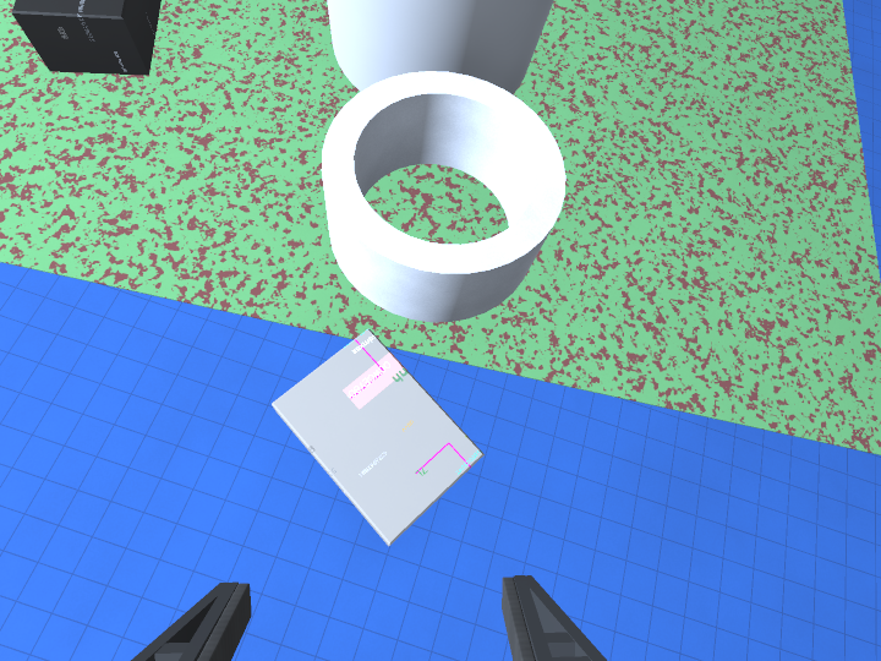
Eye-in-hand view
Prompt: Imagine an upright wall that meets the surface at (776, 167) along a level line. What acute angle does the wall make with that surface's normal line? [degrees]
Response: 0

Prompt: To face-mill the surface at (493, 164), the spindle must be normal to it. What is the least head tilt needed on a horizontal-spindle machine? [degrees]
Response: 0

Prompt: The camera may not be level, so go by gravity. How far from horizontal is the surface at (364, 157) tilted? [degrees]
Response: 90

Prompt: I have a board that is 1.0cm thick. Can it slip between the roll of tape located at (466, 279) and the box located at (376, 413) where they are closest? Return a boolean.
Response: True

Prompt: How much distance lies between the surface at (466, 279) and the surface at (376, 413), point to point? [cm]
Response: 6.3

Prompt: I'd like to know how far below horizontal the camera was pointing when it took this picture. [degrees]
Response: 67

